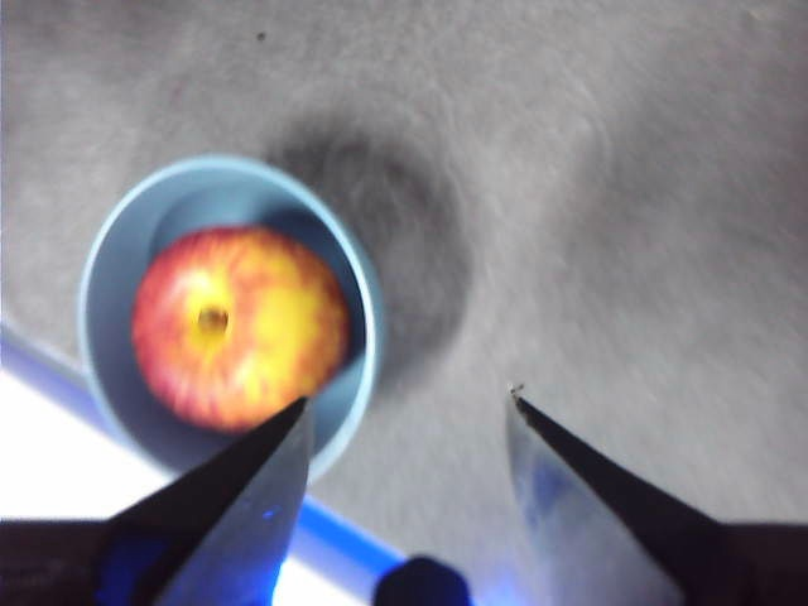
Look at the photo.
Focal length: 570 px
If you had to nudge the apple out of the gripper's reach, which direction, left or right, in the camera frame would you nudge it?
Left.
Drag the apple horizontally toward the nearest side edge of the frame. Which of its sides is at the back, left or right?
Right.
